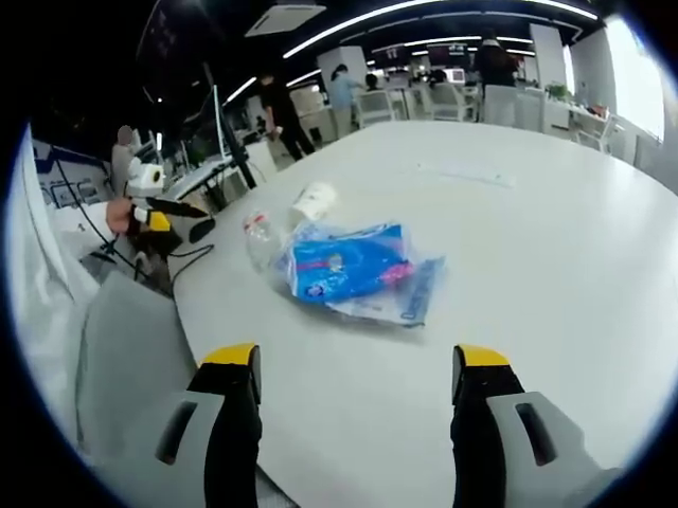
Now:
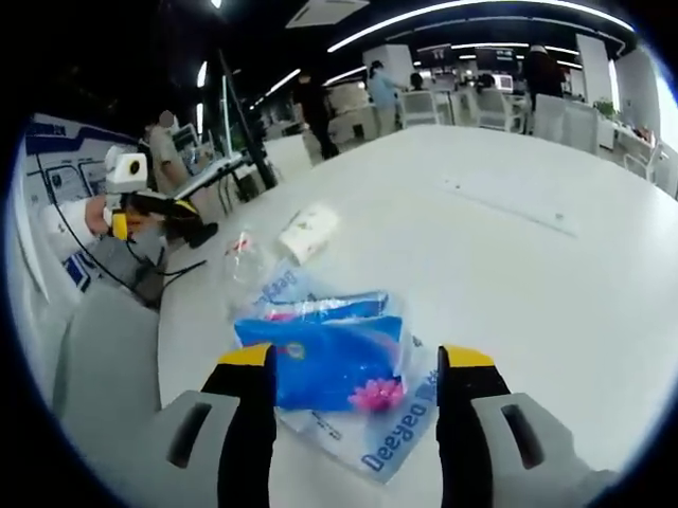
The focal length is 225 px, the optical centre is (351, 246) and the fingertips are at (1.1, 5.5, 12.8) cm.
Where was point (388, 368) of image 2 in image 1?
[399, 258]
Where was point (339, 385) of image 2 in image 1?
[370, 275]
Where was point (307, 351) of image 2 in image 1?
[344, 260]
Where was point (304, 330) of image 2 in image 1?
[340, 245]
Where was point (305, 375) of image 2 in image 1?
[345, 275]
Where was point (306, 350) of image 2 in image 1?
[343, 260]
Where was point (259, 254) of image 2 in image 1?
[272, 227]
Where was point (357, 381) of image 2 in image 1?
[381, 270]
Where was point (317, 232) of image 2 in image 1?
[322, 202]
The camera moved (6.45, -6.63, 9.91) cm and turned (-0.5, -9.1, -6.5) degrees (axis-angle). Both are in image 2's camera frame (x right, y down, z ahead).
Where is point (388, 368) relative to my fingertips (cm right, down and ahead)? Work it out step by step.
Match in image 1: (399, 258)
Lens distortion: too large to triangulate
Depth by eye ≈ 14.0 cm
Right of the camera ≈ 2.6 cm
Down from the camera ≈ 8.6 cm
Offset = (right, down, depth) − fingertips = (2.6, 8.6, 14.0) − (1.1, 5.5, 12.8) = (1.5, 3.1, 1.2) cm
Between the fingers? no
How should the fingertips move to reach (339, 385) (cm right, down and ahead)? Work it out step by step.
Match in image 1: (370, 275)
Lens distortion: too large to triangulate
Depth by eye ≈ 13.8 cm
Right of the camera ≈ -0.8 cm
Down from the camera ≈ 10.0 cm
Offset = (right, down, depth) − fingertips = (-0.8, 10.0, 13.8) − (1.1, 5.5, 12.8) = (-1.9, 4.5, 1.0) cm
Between the fingers? no
